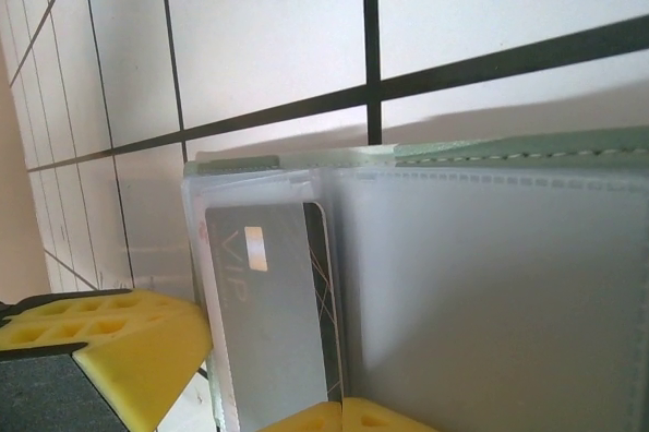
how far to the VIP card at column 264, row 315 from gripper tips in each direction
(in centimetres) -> 2.0 cm left / 1.0 cm up / 2.8 cm forward
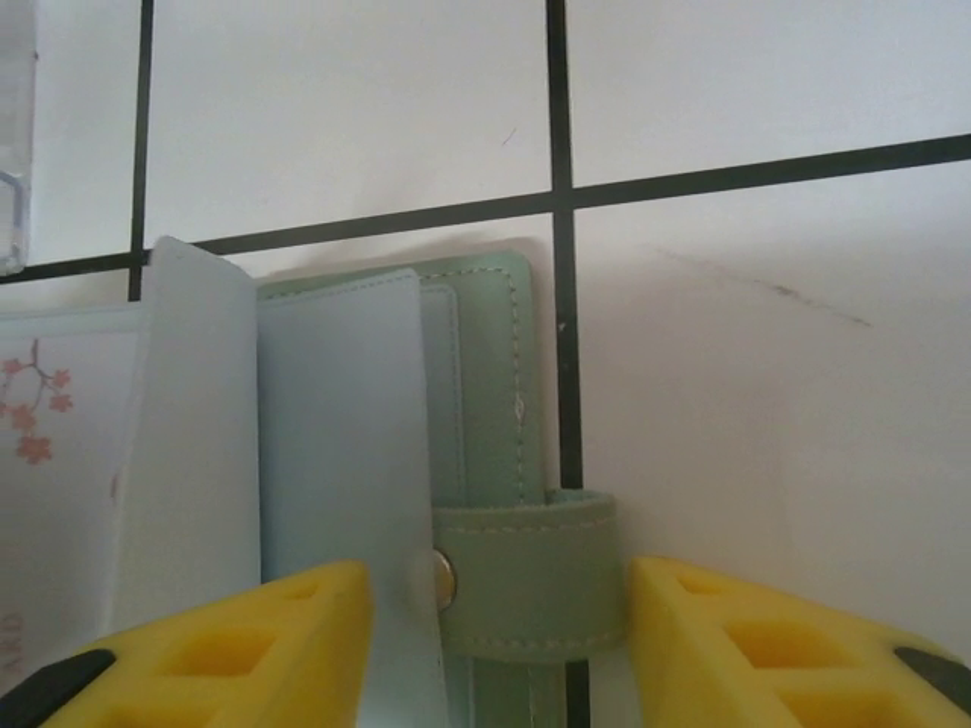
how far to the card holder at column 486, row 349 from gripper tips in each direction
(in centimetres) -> 0.2 cm left / 2.9 cm up / 2.7 cm forward
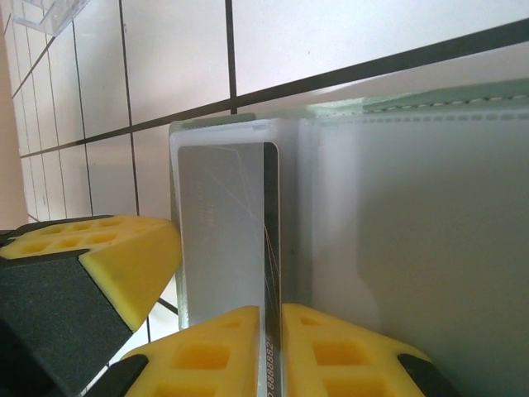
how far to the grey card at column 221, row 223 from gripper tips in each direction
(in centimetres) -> 1.7 cm left / 1.6 cm up / 2.8 cm forward
